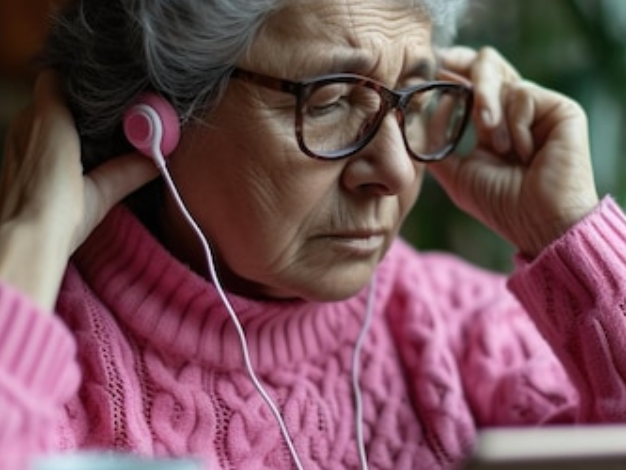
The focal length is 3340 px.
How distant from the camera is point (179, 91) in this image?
299 centimetres

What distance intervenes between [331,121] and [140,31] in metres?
0.19

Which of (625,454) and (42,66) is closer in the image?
(625,454)

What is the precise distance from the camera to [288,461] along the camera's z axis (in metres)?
3.13

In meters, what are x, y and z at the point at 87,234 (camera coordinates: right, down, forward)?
(-0.20, 0.00, 2.91)

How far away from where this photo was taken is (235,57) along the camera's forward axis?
296 cm

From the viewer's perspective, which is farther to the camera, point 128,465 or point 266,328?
point 266,328

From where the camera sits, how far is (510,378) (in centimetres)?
338

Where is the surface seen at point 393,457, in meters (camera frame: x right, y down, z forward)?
(0.08, 0.22, 3.26)

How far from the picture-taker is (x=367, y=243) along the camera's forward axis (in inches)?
121

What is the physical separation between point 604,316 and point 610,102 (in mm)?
2059

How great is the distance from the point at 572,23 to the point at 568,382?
192 cm

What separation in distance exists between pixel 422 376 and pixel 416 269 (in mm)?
220

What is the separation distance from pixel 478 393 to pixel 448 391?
0.09 meters

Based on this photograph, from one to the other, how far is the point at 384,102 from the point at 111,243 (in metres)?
0.31

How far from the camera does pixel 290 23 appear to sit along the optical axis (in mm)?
2952

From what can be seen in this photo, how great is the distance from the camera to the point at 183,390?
121 inches

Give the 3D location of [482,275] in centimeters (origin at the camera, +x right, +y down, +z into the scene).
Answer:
(19, 4, 371)

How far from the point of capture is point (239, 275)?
3.13 metres

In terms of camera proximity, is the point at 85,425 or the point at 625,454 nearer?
the point at 625,454

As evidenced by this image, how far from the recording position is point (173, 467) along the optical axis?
1.87 metres
